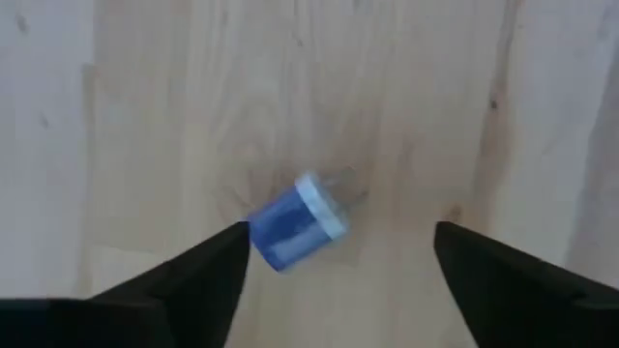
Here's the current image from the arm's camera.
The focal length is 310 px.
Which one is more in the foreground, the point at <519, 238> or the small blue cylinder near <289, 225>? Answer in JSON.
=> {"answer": "small blue cylinder near <289, 225>"}
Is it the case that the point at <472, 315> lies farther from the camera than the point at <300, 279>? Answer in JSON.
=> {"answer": false}
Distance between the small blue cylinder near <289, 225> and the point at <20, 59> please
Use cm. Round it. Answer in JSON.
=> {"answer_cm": 15}
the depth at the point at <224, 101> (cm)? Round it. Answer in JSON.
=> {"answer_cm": 14}
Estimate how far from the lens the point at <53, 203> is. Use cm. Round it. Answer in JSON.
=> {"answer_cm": 15}
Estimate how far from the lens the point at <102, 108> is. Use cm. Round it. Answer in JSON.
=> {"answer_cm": 15}
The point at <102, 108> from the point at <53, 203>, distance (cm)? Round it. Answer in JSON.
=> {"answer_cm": 5}
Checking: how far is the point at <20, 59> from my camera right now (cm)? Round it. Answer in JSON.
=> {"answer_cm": 15}
